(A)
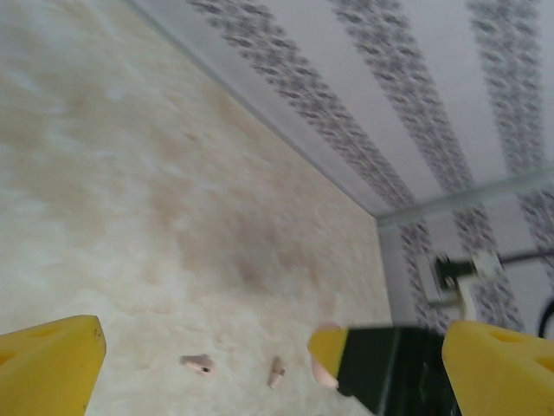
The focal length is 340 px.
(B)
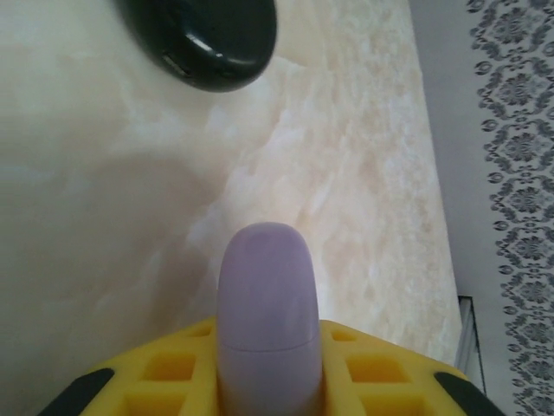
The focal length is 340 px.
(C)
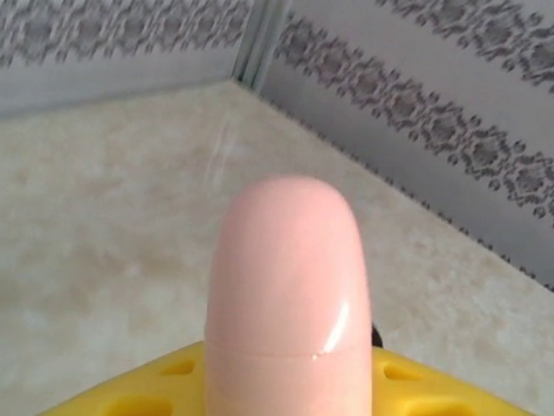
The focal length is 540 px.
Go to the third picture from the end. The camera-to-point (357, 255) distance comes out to 70.4 cm.
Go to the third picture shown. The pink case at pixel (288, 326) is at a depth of 6.0 cm.
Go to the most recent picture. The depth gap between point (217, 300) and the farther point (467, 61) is 56.6 cm.
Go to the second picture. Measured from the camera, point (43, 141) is 7.1 cm away.
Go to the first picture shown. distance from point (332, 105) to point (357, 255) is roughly 31.1 cm
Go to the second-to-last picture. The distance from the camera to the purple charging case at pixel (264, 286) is 6.3 cm.
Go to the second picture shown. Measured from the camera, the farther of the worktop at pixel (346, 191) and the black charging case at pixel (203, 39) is the worktop.
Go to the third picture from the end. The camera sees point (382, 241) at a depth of 91.6 cm.
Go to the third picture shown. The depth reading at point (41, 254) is 38.9 cm.
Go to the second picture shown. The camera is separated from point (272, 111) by 13.3 cm.
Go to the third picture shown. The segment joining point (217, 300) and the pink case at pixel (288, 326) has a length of 1.0 cm.
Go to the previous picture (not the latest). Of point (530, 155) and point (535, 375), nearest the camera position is point (530, 155).
